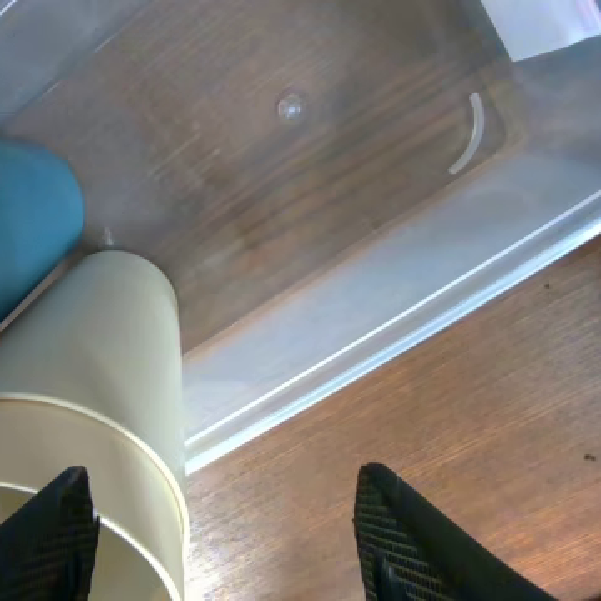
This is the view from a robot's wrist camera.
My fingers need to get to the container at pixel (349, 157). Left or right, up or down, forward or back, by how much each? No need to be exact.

Right: 6 centimeters, up: 2 centimeters and forward: 21 centimeters

